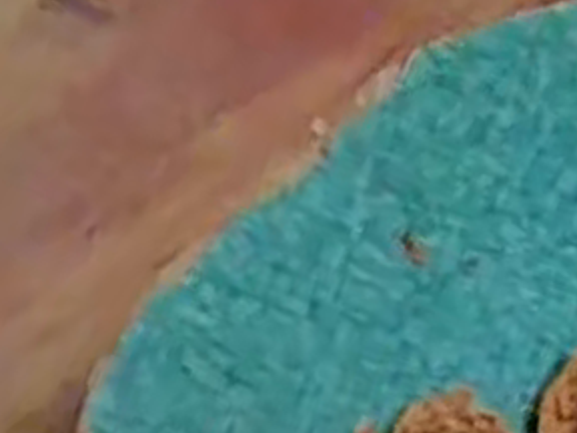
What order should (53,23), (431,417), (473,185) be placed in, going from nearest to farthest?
(431,417)
(473,185)
(53,23)

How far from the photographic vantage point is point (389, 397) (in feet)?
0.925

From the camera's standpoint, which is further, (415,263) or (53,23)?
(53,23)

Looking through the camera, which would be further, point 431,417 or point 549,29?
point 549,29

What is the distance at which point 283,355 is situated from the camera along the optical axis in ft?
0.934

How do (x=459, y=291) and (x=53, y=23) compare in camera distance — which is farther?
(x=53, y=23)

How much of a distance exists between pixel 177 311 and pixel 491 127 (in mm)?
81

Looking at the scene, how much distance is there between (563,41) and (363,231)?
0.217 feet

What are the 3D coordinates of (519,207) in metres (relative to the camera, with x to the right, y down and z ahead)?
(0.048, -0.002, 0.303)

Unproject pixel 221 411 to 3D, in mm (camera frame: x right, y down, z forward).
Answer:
(-13, 38, 278)

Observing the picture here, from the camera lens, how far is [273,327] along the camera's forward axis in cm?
28.7

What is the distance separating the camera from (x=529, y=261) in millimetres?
298

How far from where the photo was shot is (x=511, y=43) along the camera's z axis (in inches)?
12.59

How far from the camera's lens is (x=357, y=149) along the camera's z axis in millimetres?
305

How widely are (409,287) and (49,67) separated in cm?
59.6

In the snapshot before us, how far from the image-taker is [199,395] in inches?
10.96

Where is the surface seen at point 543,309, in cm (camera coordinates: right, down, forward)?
(5.2, 1.9, 29.3)

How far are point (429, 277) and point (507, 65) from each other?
0.179 ft

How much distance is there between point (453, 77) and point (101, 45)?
578mm

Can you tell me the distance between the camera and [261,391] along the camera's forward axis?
0.281 meters

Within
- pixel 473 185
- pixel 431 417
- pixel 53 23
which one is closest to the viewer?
pixel 431 417

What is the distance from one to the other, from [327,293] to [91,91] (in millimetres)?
583

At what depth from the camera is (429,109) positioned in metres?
0.310
